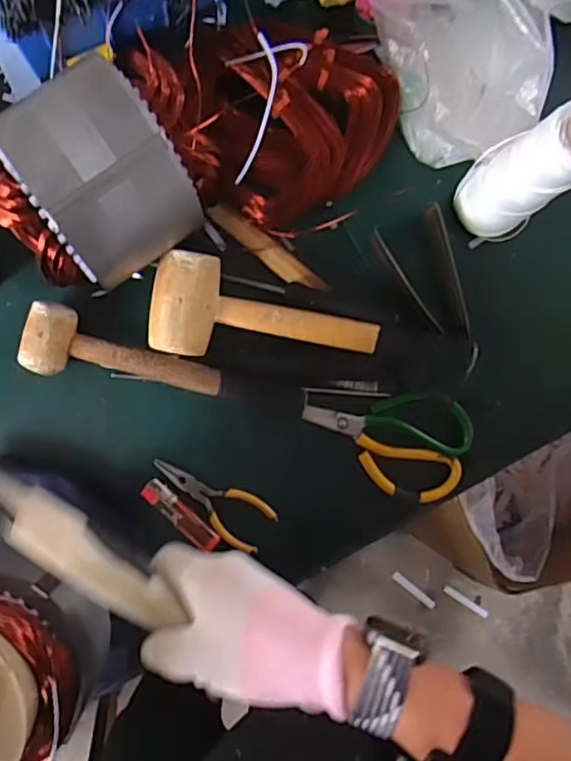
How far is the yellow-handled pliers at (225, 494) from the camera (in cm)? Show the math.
Edges: (154, 461), (256, 555)
True size across the view ≈ 13.1 cm
Size in the image = sqrt((256 - 154)^2 + (555 - 461)^2) = 139 px
Focal length ≈ 600 px
Depth = focal length * true size / size in the image = 600 * 13.1 / 139 = 56.5 cm
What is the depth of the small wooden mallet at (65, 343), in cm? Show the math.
Edges: (18, 347), (220, 372)
True size across the view ≈ 18.6 cm
Size in the image = sqrt((220 - 18)^2 + (372 - 347)^2) = 204 px
Depth = focal length * true size / size in the image = 600 * 18.6 / 204 = 54.7 cm
